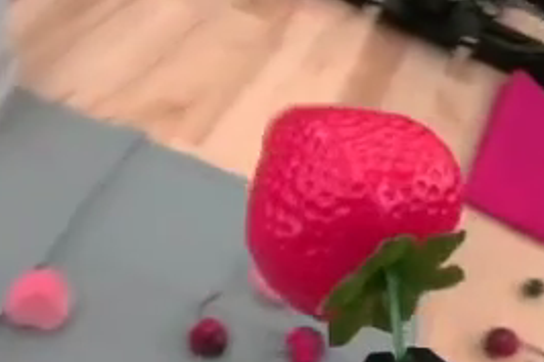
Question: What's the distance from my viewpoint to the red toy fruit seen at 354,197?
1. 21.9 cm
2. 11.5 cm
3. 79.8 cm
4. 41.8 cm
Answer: 2

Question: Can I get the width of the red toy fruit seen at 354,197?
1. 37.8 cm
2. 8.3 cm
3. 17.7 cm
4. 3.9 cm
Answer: 4

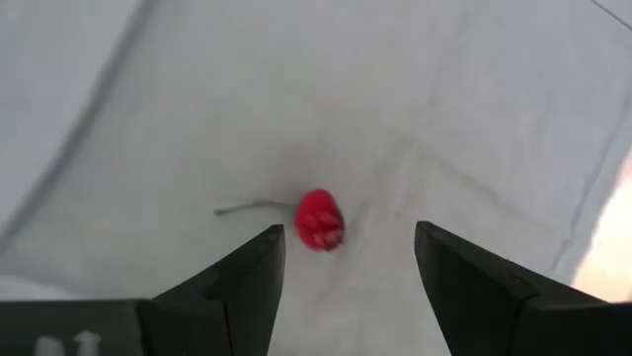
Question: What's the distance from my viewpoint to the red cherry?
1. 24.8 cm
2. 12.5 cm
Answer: 2

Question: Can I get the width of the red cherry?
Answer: 1.9 cm

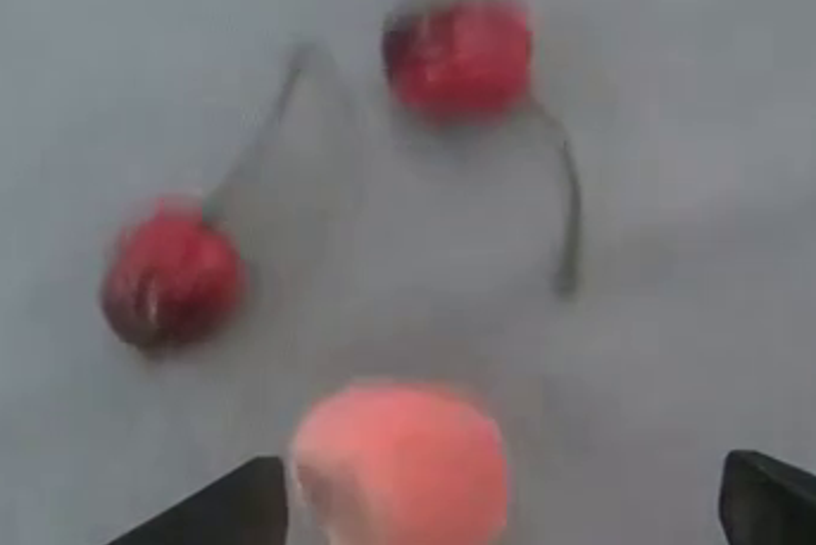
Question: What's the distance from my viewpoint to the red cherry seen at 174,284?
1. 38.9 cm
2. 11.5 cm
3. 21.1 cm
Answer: 2

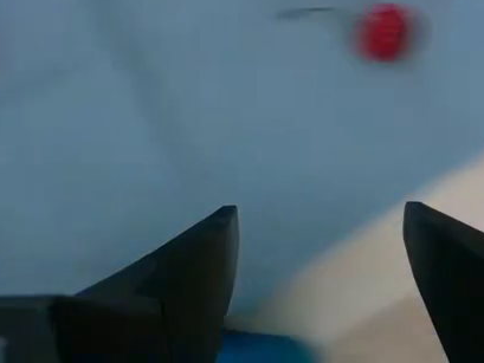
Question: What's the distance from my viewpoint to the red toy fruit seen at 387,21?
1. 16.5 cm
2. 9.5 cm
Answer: 1

